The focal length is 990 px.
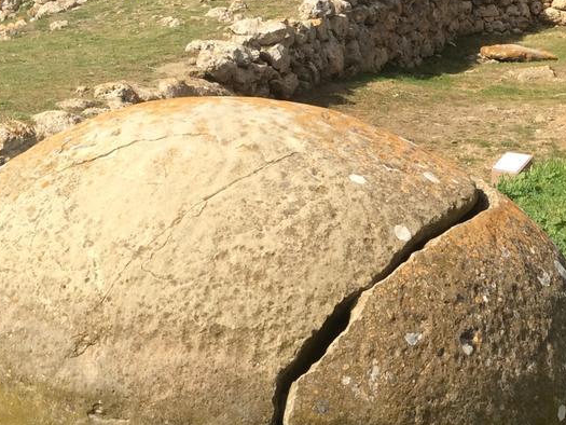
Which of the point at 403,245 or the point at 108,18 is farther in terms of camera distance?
the point at 108,18

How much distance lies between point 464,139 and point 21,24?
1224 centimetres

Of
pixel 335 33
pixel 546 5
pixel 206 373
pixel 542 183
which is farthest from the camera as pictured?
pixel 546 5

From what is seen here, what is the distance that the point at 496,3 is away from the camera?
2678cm

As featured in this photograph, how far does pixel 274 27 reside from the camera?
18122 mm

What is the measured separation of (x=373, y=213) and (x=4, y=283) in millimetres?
1769

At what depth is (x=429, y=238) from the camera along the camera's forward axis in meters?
4.77

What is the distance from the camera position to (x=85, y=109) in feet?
46.3

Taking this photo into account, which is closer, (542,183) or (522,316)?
(522,316)

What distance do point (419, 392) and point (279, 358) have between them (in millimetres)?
633

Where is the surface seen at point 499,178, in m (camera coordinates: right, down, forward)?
(2.97, -0.47, 13.54)

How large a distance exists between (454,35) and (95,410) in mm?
22223

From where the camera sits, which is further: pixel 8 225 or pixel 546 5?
pixel 546 5

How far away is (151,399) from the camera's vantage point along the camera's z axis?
14.2ft

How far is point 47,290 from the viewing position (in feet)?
15.2

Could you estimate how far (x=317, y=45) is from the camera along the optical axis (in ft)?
62.6

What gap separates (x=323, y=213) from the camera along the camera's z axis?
15.2 ft

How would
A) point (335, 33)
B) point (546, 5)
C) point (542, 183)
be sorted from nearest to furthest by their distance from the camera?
point (542, 183)
point (335, 33)
point (546, 5)

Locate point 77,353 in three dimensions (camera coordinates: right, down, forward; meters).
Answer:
(-0.90, 0.61, 4.45)

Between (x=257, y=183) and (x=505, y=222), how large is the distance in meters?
1.33

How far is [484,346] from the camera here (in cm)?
456

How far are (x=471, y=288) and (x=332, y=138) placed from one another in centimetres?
110

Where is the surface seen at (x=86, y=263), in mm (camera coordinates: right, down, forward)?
(-889, 228, 4596)
